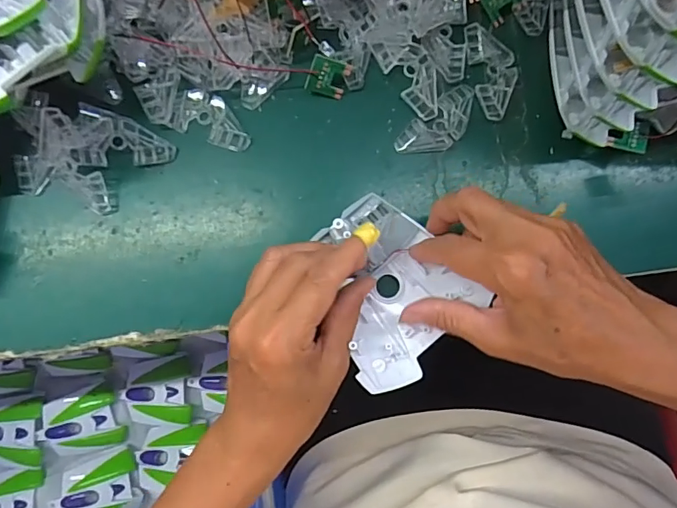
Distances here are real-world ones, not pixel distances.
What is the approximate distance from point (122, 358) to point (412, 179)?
545mm

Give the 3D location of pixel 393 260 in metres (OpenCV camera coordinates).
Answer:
(0.038, 0.004, 0.320)

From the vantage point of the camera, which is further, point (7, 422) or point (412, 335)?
point (7, 422)

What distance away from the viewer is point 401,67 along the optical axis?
0.32 m

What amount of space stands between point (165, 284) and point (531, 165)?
0.867ft

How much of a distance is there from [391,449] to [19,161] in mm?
347

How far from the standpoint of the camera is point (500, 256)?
23.4 cm

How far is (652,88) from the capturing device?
263mm

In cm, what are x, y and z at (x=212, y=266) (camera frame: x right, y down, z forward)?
(-8.3, 0.8, 32.4)

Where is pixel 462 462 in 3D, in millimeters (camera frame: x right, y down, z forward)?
(97, 161, 361)

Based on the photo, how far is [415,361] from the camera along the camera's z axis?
30.2cm

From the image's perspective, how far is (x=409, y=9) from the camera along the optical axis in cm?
31.5

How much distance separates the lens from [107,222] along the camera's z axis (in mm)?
326

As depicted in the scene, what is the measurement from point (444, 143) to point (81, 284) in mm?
261

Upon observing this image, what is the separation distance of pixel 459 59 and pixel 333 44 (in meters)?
0.09

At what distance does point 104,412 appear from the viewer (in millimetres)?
675

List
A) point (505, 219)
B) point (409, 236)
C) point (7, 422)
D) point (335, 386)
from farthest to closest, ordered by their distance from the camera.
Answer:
point (7, 422) → point (409, 236) → point (335, 386) → point (505, 219)

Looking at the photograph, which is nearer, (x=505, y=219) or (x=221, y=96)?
(x=505, y=219)

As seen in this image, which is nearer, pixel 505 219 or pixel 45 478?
pixel 505 219

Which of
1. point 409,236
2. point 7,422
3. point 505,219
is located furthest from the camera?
point 7,422

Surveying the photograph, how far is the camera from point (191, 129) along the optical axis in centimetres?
33.0

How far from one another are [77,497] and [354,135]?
626 millimetres

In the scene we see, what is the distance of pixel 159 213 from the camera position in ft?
1.07
